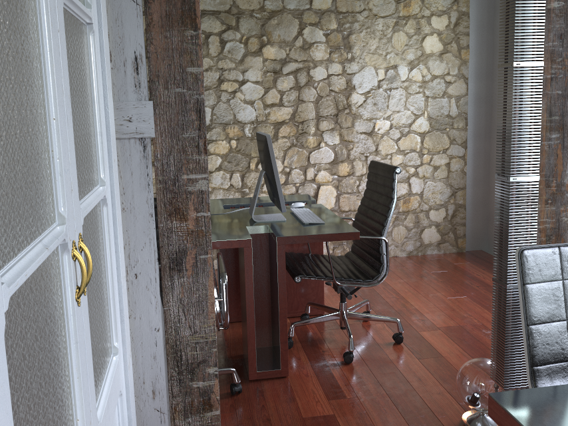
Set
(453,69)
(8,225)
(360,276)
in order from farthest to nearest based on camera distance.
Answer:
(453,69)
(360,276)
(8,225)

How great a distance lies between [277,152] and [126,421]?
3.46m

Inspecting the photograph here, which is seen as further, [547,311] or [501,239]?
[501,239]

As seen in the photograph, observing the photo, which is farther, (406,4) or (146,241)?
(406,4)

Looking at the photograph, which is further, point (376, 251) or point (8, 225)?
point (376, 251)

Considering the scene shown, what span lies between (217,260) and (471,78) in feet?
11.1

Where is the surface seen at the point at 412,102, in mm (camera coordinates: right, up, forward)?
(1103, 954, 5039)

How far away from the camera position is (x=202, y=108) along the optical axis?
196 cm

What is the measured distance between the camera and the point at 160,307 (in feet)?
6.78

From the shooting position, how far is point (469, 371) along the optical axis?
8.04 ft

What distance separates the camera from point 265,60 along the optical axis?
478cm

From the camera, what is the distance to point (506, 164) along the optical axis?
214 cm

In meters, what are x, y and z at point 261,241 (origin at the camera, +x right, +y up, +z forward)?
(-0.12, -0.15, 3.18)

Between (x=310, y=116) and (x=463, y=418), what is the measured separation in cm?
297

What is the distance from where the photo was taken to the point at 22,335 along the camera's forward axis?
0.79 metres

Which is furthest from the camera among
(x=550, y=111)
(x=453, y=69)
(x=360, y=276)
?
(x=453, y=69)

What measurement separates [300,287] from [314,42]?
213cm

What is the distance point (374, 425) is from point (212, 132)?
292cm

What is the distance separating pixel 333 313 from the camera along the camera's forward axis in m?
3.44

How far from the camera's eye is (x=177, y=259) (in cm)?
204

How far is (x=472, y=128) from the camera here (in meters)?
5.20

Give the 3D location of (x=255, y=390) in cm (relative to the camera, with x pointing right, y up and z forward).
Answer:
(-14, -86, 290)

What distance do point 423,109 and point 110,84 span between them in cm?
388
